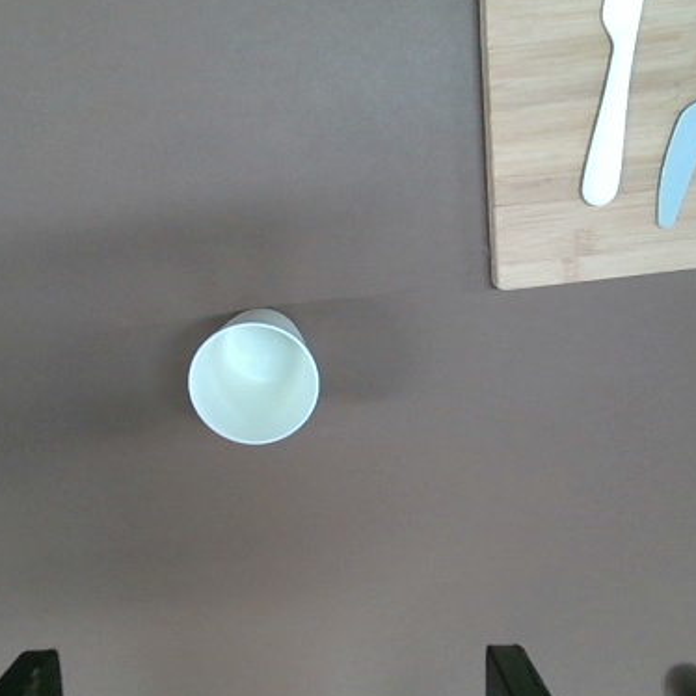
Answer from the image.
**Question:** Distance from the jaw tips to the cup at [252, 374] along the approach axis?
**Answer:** 33.8cm

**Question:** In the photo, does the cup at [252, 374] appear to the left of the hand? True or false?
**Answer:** True

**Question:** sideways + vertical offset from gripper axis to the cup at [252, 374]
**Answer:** 3.3cm to the left, 3.5cm up

